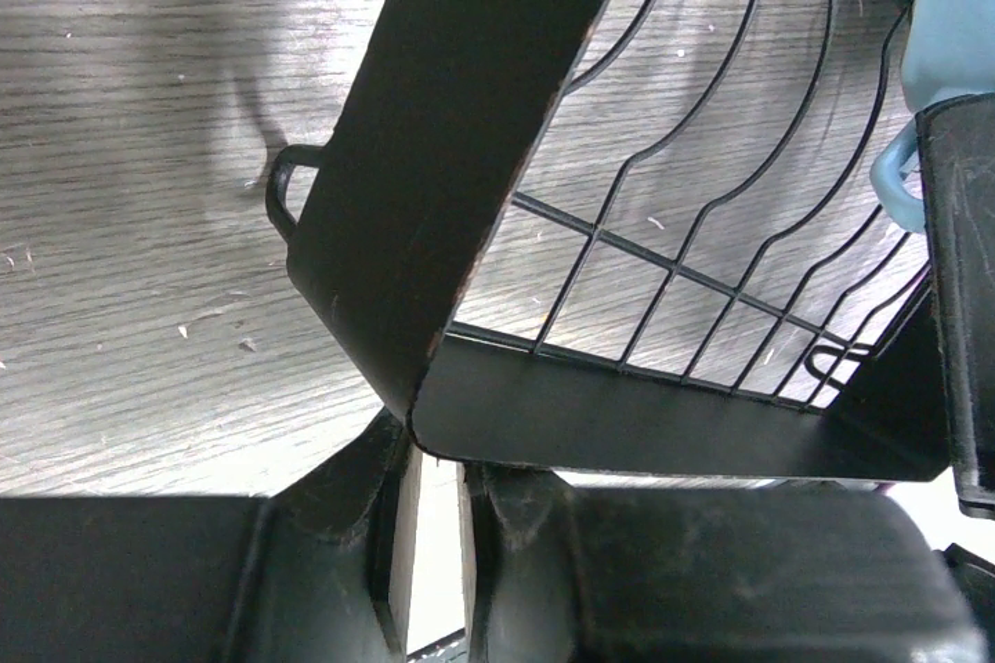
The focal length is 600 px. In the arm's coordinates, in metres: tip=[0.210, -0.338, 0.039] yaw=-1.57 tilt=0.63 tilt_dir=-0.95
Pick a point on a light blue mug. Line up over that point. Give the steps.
Light blue mug: pixel (969, 42)
Going straight down, the gripper lands at: (393, 362)
Gap right in the picture ≈ 0.146 m
Gap up in the picture ≈ 0.079 m
Picture right, in the arm's axes = (cos(yaw), sin(yaw)) = (cos(-1.57), sin(-1.57)) = (0.001, -1.000)
Picture up, in the arm's axes = (-sin(yaw), cos(yaw)) = (1.000, 0.001)
Move = gap right * picture right + gap up * picture up = 0.146 * (0.001, -1.000) + 0.079 * (1.000, 0.001) = (0.079, -0.146) m
New position = tip + move = (0.210, -0.338) + (0.079, -0.146) = (0.289, -0.484) m
Length of the move = sqrt(0.079^2 + (-0.146)^2) = 0.166 m
Lined up before the move (within 0.02 m)? 0.166 >= 0.02, so no
